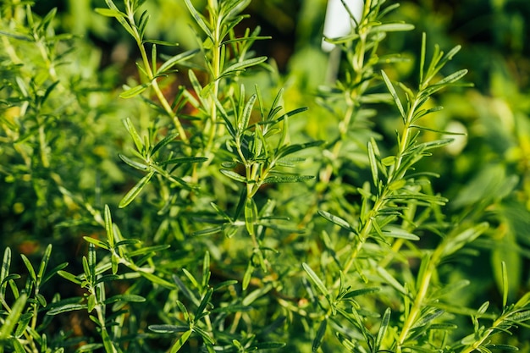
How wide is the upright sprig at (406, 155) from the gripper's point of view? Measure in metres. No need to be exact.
Approximately 0.05m.

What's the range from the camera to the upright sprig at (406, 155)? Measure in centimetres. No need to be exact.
Approximately 39cm.

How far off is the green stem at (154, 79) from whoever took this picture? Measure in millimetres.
Approximately 372mm.

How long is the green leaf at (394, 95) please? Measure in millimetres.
Approximately 26mm.

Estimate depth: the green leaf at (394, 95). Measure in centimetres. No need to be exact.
Approximately 35cm.

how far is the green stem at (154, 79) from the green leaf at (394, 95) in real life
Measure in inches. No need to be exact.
Approximately 5in.

